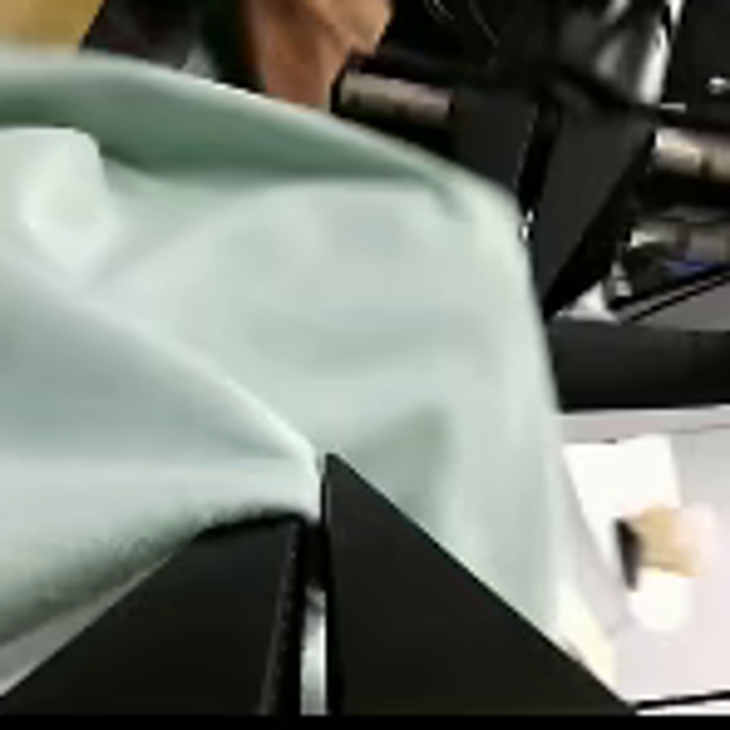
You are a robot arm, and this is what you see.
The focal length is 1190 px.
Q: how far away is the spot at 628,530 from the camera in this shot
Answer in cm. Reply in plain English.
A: The depth of the spot at 628,530 is 179.3 centimetres.
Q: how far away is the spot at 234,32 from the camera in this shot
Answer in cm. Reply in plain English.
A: The depth of the spot at 234,32 is 82.6 centimetres.
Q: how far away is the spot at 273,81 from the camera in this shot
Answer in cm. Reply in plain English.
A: The depth of the spot at 273,81 is 85.5 centimetres.
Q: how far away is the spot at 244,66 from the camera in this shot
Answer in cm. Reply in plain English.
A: The depth of the spot at 244,66 is 84.6 centimetres.
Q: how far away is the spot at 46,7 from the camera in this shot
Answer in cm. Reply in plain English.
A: The depth of the spot at 46,7 is 66.2 centimetres.
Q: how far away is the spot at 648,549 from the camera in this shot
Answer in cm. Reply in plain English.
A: The depth of the spot at 648,549 is 179.8 centimetres.
